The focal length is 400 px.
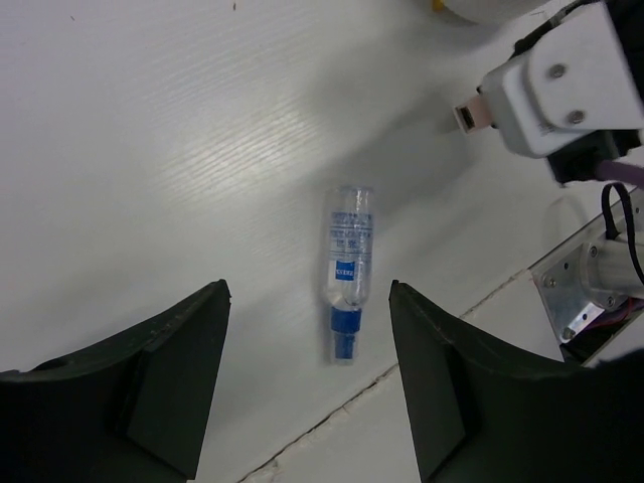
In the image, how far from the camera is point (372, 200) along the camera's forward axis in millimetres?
296

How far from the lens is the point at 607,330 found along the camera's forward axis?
1.391ft

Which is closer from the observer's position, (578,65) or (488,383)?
(488,383)

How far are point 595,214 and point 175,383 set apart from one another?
1.479ft

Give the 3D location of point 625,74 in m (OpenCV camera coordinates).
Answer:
(0.113, -0.063, 0.147)

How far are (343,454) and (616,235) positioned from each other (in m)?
0.33

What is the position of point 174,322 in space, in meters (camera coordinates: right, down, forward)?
(-0.039, 0.021, 0.102)

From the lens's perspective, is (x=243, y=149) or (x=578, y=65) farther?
(x=243, y=149)

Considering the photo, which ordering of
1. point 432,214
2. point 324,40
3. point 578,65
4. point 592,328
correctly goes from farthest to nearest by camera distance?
point 592,328 > point 432,214 > point 324,40 > point 578,65

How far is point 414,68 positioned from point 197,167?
0.19m

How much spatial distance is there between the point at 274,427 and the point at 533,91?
0.880ft

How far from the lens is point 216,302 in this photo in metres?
0.14

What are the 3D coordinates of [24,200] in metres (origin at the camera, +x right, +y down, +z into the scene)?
(-0.178, -0.024, 0.231)

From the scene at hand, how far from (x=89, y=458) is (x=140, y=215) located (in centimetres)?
21.2

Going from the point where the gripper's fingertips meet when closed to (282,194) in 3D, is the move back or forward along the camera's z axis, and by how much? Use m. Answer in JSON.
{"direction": "forward", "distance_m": 0.139}

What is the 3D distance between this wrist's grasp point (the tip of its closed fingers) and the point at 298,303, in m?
0.15

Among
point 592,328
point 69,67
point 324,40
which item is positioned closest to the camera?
point 69,67

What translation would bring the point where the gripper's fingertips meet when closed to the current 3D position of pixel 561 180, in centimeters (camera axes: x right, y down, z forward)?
(10.8, -4.5, 1.8)

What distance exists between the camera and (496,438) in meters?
0.06

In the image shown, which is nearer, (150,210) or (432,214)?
(150,210)

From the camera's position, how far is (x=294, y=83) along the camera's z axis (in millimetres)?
289

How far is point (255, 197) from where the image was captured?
0.28 meters

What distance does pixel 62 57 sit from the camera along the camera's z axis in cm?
23.6

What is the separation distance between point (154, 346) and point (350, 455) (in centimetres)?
27.4

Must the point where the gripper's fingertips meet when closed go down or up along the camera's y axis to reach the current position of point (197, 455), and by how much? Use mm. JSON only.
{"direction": "down", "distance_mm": 44}

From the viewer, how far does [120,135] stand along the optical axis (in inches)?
9.78

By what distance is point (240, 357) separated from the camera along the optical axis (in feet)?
0.92
